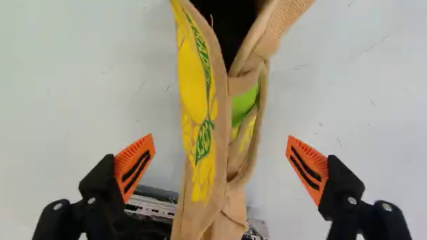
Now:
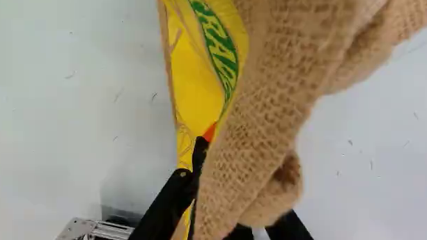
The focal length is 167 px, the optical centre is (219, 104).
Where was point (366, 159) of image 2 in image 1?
[334, 138]
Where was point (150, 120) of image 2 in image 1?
[164, 107]
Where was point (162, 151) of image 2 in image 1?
[173, 132]
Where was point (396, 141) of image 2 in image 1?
[357, 123]
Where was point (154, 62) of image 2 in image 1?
[169, 62]
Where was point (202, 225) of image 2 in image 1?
moved
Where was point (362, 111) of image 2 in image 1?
[327, 99]
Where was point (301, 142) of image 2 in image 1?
[282, 124]
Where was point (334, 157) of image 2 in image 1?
[308, 136]
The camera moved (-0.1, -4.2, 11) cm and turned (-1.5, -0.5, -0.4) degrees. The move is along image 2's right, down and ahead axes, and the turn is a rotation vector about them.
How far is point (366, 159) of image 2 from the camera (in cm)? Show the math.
In image 1: (334, 138)
Lens distortion: small
With the camera's turn undone = (334, 138) rotated by (1.5, 0.5, 0.4) degrees = (335, 134)
Shift in x = 335 - 366 = -31 px
Pixels from centre = 335 - 219 = 116 px
Depth = (focal length × move right - pixels from centre × move ahead) / shift = (167 × (-0.1) - 116 × 11) / (-31) = (-16.7 - 1276) / (-31) = -1292.7 / (-31) = 41.7 cm
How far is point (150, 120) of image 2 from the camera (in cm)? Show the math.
In image 1: (164, 107)
Lens distortion: small
With the camera's turn undone = (164, 107) rotated by (1.5, 0.5, 0.4) degrees = (166, 102)
Shift in y = 102 - 120 = -18 px
Pixels from centre = 102 - 104 = -2 px
Depth = (focal length × move down - pixels from centre × move ahead) / shift = (167 × (-4.2) - (-2) × 11) / (-18) = (-701.4 - (-22)) / (-18) = -679.4 / (-18) = 37.7 cm
